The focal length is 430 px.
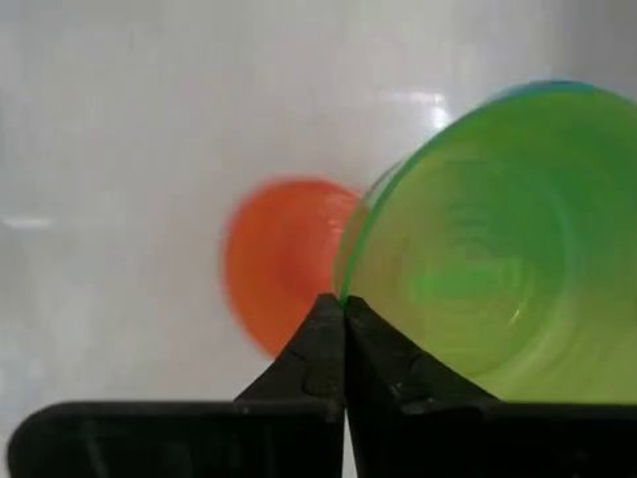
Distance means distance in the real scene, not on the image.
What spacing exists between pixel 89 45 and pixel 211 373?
0.829 ft

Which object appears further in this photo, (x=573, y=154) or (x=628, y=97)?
(x=628, y=97)

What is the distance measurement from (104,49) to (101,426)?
0.334 metres

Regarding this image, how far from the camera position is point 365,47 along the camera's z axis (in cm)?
29.2

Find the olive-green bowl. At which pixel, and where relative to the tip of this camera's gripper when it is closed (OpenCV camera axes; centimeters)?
(523,292), offset (6.0, -0.2, 3.0)

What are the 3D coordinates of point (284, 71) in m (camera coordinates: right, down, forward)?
(-0.024, -0.116, 0.295)

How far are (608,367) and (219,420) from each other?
140 millimetres

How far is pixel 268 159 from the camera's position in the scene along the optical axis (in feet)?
0.979

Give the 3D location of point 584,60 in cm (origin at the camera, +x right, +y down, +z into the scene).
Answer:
(17.6, -11.8, 28.8)

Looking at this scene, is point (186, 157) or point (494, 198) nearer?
point (494, 198)

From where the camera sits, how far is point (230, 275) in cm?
30.1

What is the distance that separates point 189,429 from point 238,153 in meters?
0.280

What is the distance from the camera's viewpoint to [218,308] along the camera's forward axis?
30.6 centimetres

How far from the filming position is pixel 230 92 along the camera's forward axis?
11.69 inches

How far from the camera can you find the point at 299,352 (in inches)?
2.86

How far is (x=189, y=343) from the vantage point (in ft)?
1.010

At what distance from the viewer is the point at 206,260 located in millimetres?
304
